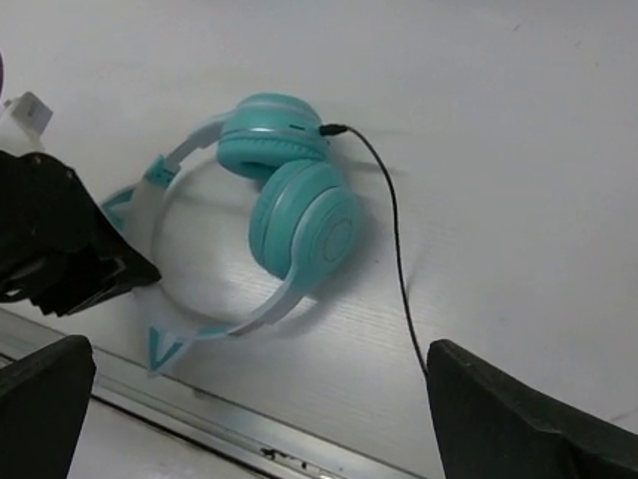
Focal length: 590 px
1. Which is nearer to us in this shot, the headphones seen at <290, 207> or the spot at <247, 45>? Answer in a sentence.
I'd say the headphones seen at <290, 207>.
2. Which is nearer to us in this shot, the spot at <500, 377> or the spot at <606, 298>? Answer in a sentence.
I'd say the spot at <500, 377>.
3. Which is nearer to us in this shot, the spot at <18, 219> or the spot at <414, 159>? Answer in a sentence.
I'd say the spot at <18, 219>.
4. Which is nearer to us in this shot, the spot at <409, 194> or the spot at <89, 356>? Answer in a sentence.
I'd say the spot at <89, 356>.
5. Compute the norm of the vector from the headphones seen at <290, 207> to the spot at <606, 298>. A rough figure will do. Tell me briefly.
Around 216 mm, point to point.
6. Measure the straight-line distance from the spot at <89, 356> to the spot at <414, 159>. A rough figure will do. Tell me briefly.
roughly 356 mm
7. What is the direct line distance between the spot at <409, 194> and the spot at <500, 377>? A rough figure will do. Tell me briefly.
Roughly 346 mm in a straight line.
